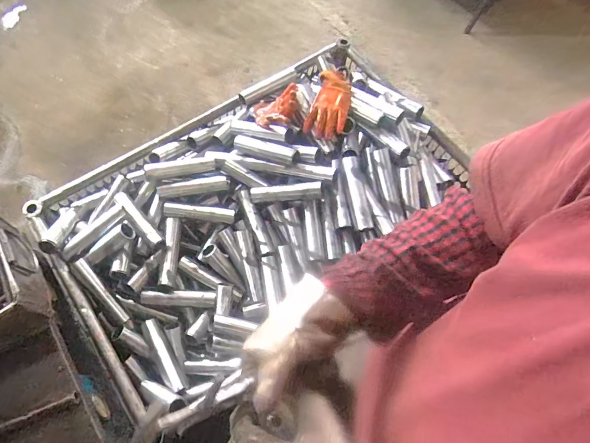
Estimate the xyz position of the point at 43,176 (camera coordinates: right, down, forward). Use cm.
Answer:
(-135.6, -24.6, 182.6)

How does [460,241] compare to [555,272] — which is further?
[460,241]

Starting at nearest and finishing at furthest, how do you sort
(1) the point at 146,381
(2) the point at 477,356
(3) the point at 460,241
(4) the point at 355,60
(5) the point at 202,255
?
(2) the point at 477,356, (3) the point at 460,241, (1) the point at 146,381, (5) the point at 202,255, (4) the point at 355,60

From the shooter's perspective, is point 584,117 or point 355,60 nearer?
point 584,117

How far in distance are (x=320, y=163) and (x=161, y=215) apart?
0.474 metres

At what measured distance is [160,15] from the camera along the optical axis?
239.5cm

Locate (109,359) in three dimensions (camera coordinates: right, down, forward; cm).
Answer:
(-43.5, 32.2, 81.0)

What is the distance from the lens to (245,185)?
1.081m

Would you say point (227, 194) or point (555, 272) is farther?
point (227, 194)

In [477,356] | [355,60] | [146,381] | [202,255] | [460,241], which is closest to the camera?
[477,356]

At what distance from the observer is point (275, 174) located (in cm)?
106.4

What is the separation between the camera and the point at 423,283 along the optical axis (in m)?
0.437

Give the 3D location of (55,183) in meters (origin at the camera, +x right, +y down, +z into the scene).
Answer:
(-1.252, -0.198, 1.780)

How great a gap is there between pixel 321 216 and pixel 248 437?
72.6cm

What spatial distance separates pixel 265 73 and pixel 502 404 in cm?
242.6

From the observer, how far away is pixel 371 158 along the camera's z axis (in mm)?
1017

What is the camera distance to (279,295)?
95.9 cm

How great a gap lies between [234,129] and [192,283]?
1.572 ft

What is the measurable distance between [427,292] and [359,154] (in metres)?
0.651

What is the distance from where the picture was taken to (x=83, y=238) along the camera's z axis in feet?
3.008

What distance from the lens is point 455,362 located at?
32.0 cm

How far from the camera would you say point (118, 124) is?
2034 millimetres

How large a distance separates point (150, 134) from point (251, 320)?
4.193 feet
